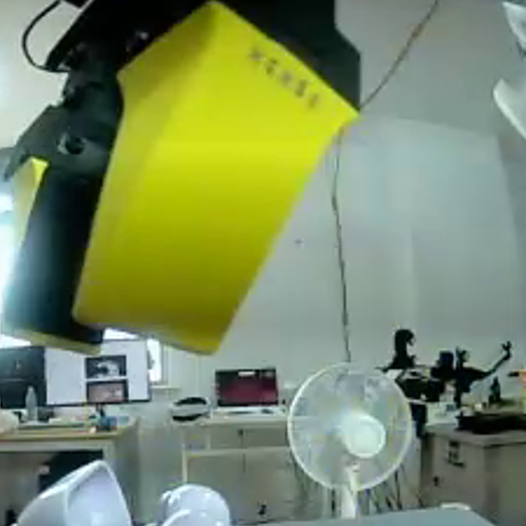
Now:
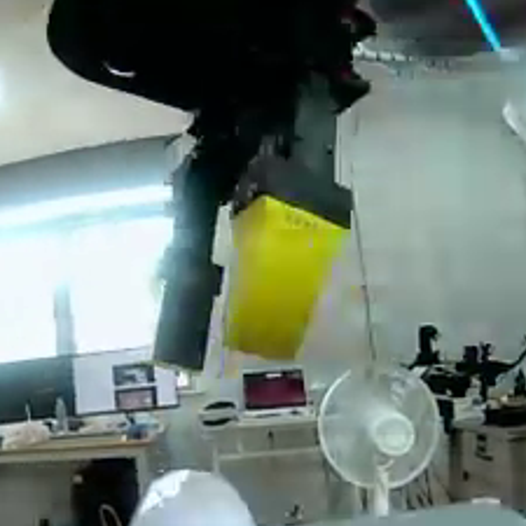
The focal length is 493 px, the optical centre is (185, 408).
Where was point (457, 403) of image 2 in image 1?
[430, 408]
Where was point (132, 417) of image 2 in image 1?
[102, 409]
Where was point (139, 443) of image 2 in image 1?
[107, 435]
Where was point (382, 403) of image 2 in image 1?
[353, 404]
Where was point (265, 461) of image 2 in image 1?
[234, 459]
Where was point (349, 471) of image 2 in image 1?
[317, 471]
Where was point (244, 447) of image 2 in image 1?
[213, 444]
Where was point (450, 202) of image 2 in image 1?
[432, 208]
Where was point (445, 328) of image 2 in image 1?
[421, 333]
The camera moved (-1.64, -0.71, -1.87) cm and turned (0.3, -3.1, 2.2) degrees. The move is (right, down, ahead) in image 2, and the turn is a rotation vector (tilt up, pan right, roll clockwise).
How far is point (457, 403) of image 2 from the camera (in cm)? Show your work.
In image 1: (430, 408)
Lens distortion: too large to triangulate
Estimated depth ≈ 171.4 cm
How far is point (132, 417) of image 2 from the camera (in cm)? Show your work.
In image 1: (102, 409)
Lens distortion: small
With the camera's turn undone = (102, 409) rotated by (-0.3, 3.1, -2.2) degrees = (129, 414)
Disparity in x = 129 - 132 = -3 px, too small to triangulate
Estimated depth ≈ 253.8 cm
